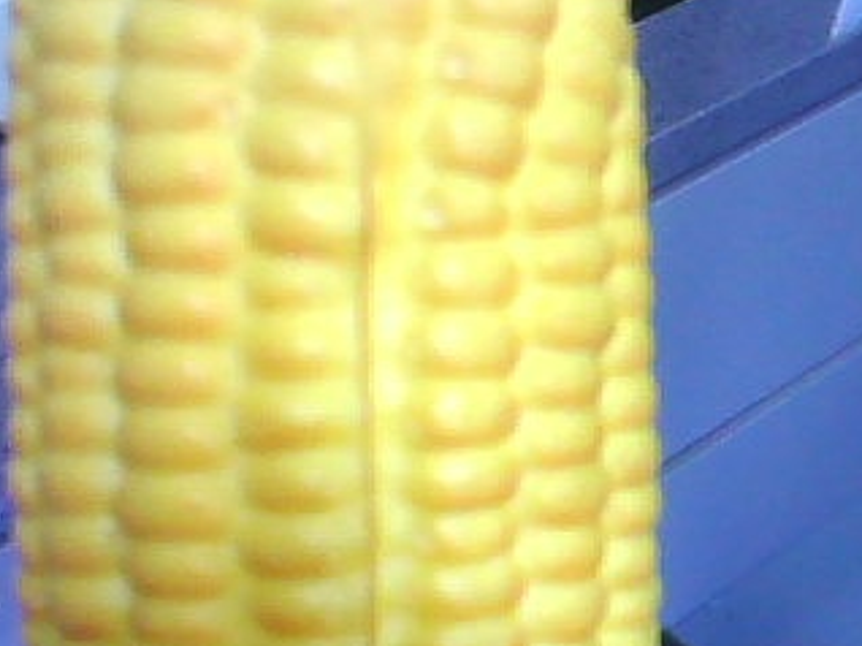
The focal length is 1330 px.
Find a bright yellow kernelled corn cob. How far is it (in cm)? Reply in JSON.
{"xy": [334, 454], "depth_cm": 8.5}
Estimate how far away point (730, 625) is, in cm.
133.2
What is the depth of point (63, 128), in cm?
8.7
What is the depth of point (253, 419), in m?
0.09
